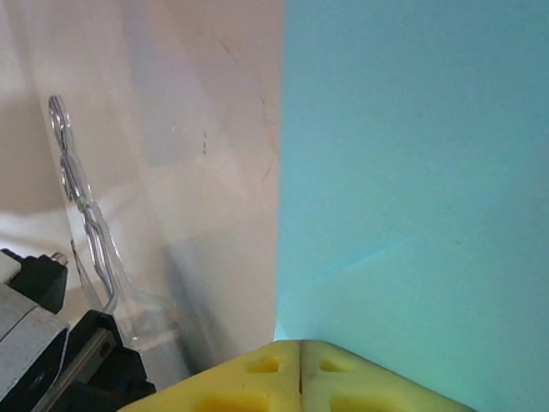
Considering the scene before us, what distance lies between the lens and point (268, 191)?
10.9 centimetres

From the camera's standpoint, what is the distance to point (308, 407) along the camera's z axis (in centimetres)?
6.8

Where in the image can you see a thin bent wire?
(87, 215)

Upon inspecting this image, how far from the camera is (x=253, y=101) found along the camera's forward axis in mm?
104

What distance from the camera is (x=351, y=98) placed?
7.4cm

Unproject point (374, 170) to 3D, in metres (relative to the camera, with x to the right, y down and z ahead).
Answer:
(0.015, -0.005, 0.074)

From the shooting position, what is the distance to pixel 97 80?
25.7cm

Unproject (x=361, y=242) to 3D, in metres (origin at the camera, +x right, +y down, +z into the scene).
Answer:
(0.015, 0.006, 0.082)

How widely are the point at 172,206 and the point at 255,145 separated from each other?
86mm

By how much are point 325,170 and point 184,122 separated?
0.075m

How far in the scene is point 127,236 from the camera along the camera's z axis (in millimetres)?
297

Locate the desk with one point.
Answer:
(197, 16)

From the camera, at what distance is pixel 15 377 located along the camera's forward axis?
0.125 m

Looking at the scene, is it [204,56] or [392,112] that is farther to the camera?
[204,56]

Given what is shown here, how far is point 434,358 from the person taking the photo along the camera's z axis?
7.3 cm

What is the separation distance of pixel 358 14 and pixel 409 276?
0.039 meters

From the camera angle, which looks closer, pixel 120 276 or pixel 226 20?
pixel 226 20

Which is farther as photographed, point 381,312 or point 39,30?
point 39,30

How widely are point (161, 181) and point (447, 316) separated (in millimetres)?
142
